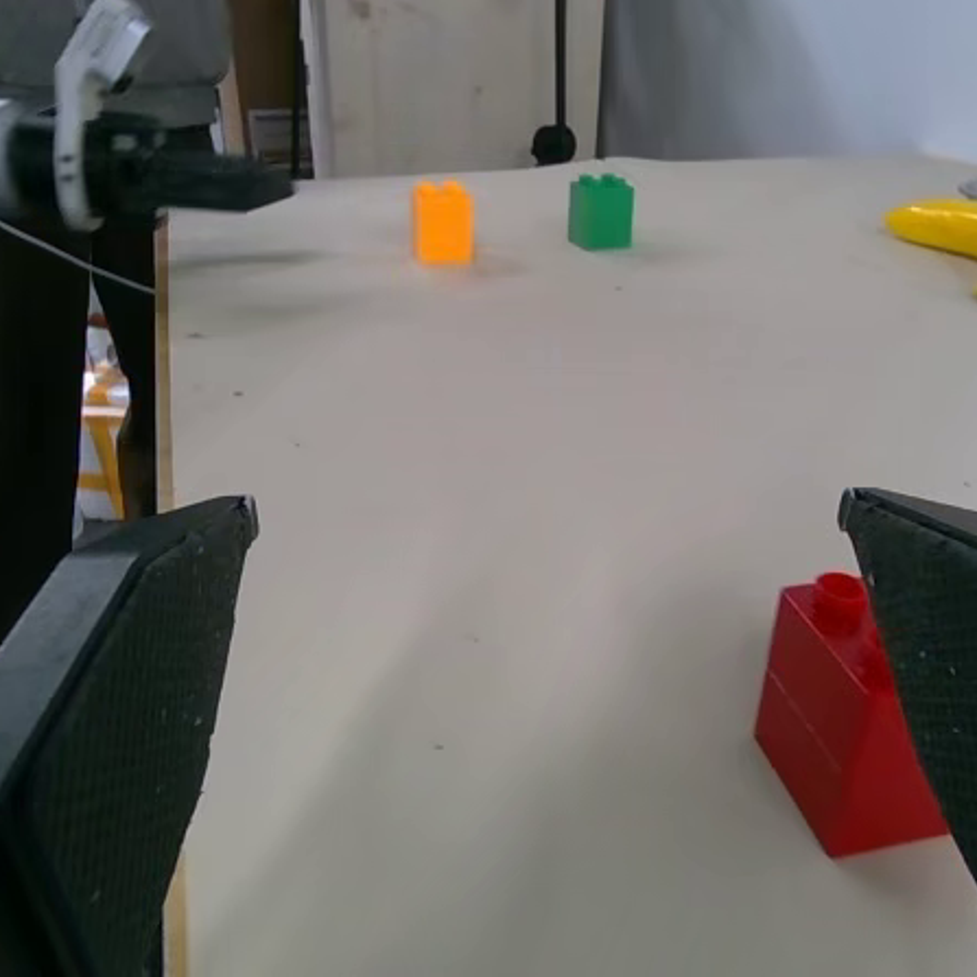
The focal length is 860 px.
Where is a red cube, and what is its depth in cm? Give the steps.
Location: (849, 722)
Edge pixels: (784, 589), (874, 850)
Apparent span = √((874 − 784)² + (850 − 589)²) = 276 px
Physical span ≈ 4.8 cm
Depth = focal length × physical span ÷ apparent span = 860 × 4.8 ÷ 276 = 15.0 cm
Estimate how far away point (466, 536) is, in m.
0.244
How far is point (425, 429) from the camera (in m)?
0.308
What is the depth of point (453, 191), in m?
0.498
